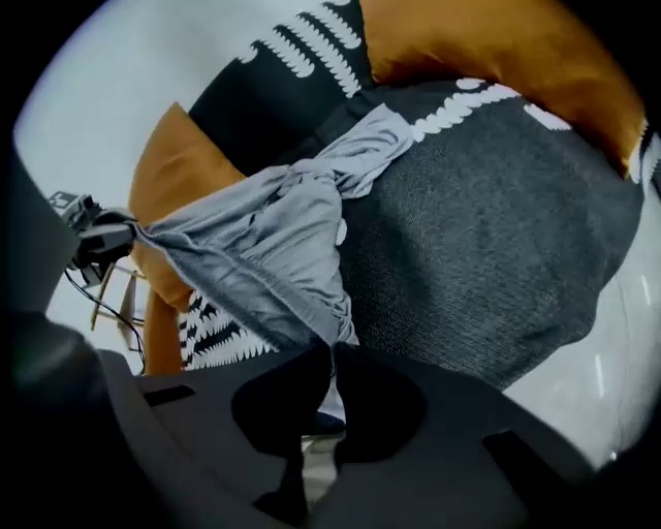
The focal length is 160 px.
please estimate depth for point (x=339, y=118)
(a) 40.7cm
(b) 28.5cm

(b) 28.5cm

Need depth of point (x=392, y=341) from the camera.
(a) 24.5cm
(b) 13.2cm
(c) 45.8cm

(b) 13.2cm

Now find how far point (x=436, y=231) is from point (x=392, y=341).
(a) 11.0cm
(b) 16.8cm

(a) 11.0cm

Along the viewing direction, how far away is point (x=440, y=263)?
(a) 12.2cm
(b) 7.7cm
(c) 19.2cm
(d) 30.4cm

(a) 12.2cm

